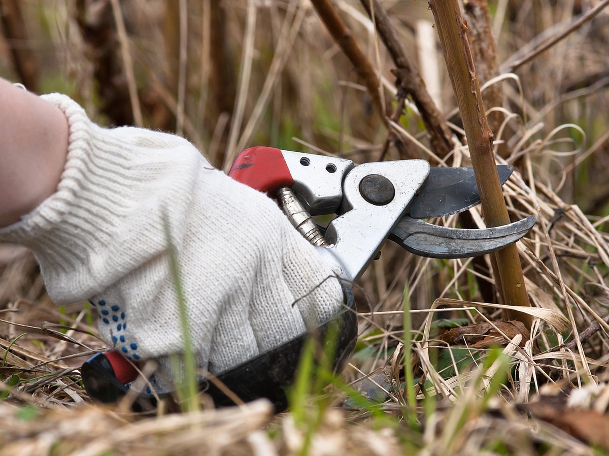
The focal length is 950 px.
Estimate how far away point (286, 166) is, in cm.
39.6
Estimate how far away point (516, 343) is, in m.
0.392
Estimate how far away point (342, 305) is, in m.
0.362
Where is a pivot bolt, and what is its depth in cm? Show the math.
Location: (377, 189)
Opposite edges: (360, 182), (393, 197)
Apparent size = √((393 - 360)² + (197 - 182)²) = 36 px
Physical size ≈ 1.5 cm
Distance from the camera = focal length × physical size / apparent size = 950 × 1.5 / 36 = 39.6 cm
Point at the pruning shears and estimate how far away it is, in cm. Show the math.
Location: (340, 241)
Opposite edges: (99, 400), (507, 165)
Apparent size = √((507 - 99)² + (400 - 165)²) = 471 px
Physical size ≈ 19.5 cm
Distance from the camera = focal length × physical size / apparent size = 950 × 19.5 / 471 = 39.3 cm
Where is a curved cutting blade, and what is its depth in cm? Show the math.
Location: (456, 237)
Opposite edges: (390, 239), (528, 231)
Apparent size = √((528 - 390)² + (239 - 231)²) = 138 px
Physical size ≈ 5.6 cm
Distance from the camera = focal length × physical size / apparent size = 950 × 5.6 / 138 = 38.6 cm
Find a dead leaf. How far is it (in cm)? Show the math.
Location: (486, 333)
Opposite edges: (439, 338), (528, 331)
Apparent size = √((528 - 439)² + (338 - 331)²) = 89 px
Physical size ≈ 3.9 cm
Distance from the camera = focal length × physical size / apparent size = 950 × 3.9 / 89 = 41.6 cm
